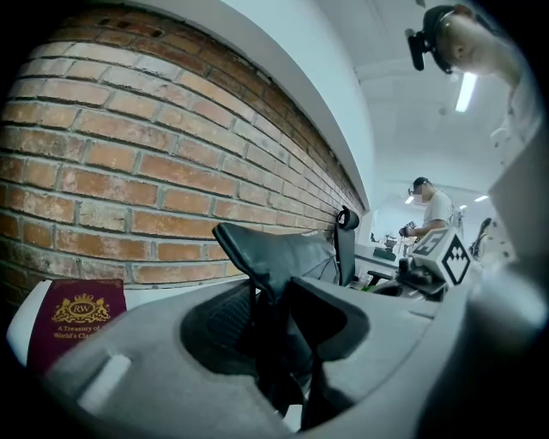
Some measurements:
- Of the spot at x=220, y=272 and the black fabric seen at x=283, y=253, which one is farther from the camera?
- Looks like the spot at x=220, y=272.
- Is the spot at x=390, y=239 nearer the camera than the spot at x=264, y=273 is? Answer yes or no.
- no
- What's the distance from my viewpoint to the spot at x=171, y=271?
- 0.25 m or so.
- Along the viewing direction, how far away is the spot at x=361, y=132?
- It's 0.82 m away.
